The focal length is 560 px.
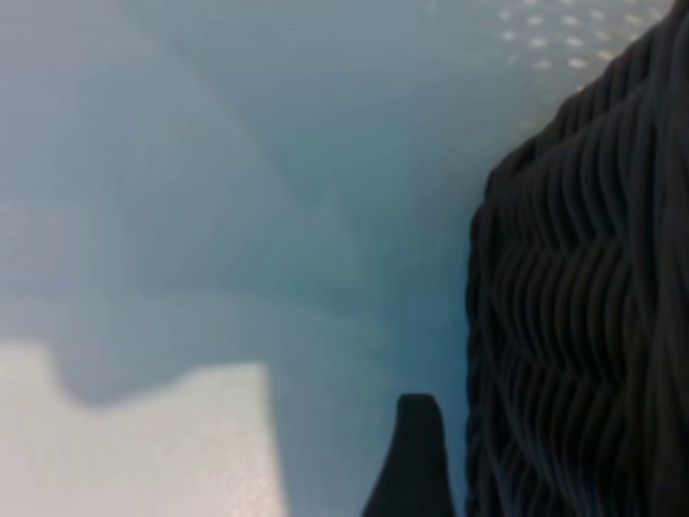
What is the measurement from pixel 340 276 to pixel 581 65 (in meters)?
0.102

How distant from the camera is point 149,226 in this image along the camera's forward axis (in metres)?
0.135

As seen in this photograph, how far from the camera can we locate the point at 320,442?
0.152 m

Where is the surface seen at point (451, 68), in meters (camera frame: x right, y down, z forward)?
(0.029, -0.050, 0.160)

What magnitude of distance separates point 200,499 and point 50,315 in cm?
5.9

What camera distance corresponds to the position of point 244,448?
0.476 feet

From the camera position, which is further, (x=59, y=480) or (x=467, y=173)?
(x=467, y=173)

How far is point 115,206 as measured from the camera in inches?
5.20

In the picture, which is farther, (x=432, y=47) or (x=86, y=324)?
(x=432, y=47)

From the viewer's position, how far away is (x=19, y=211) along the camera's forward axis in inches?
4.96

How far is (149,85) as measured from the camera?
0.133 metres

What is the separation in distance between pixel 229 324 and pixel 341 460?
0.050 meters

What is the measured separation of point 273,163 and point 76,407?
0.247 ft

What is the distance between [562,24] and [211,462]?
0.162 meters

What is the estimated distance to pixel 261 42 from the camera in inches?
5.57

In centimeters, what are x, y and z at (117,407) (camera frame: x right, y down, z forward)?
(-5.6, 3.9, 13.5)

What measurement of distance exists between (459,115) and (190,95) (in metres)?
0.075

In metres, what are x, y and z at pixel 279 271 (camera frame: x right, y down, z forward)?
(-0.019, 0.007, 0.146)

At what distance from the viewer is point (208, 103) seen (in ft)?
0.452

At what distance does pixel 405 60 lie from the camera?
15.5 cm
